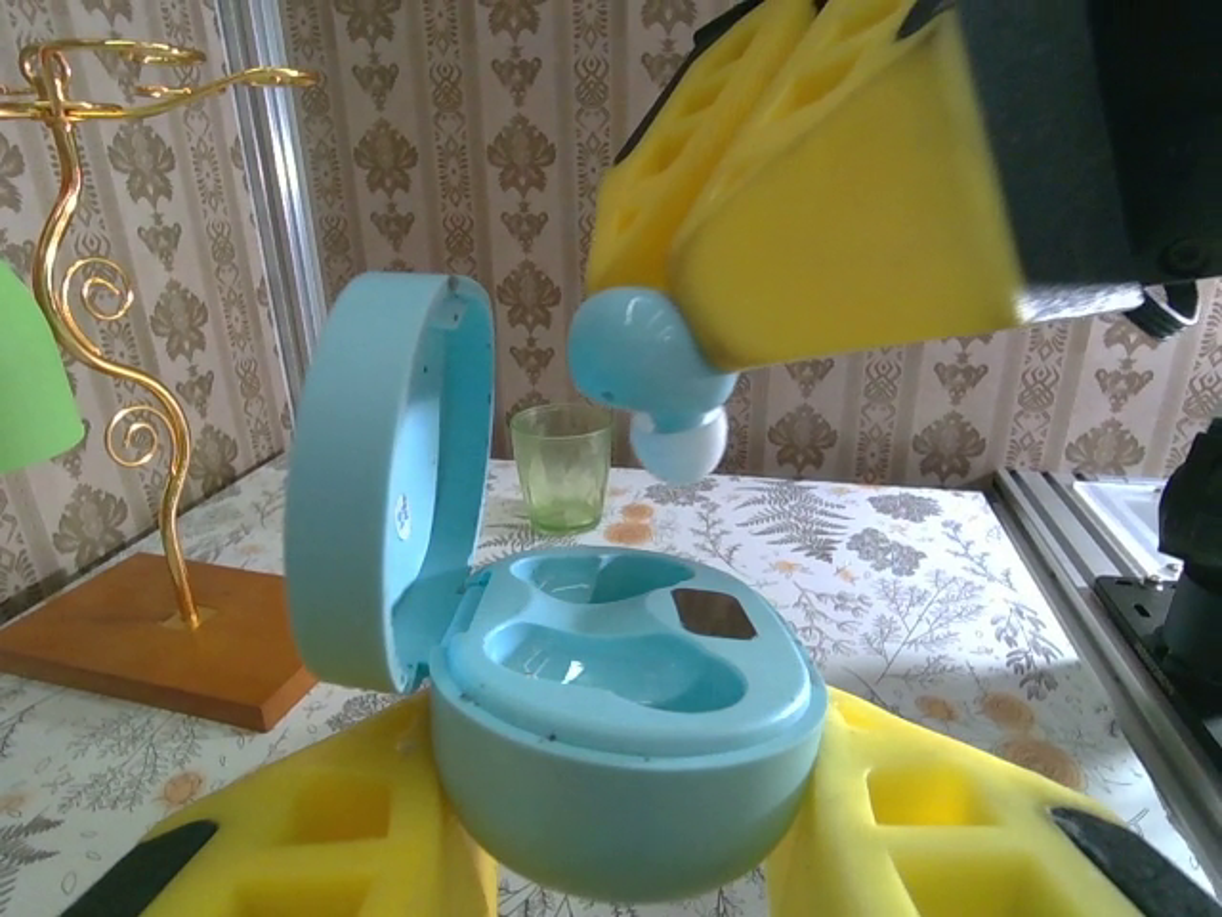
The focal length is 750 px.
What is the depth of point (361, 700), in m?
0.429
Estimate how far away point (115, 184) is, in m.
0.590
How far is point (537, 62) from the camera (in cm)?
67.3
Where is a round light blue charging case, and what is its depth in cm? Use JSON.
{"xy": [631, 707], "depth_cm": 6.2}
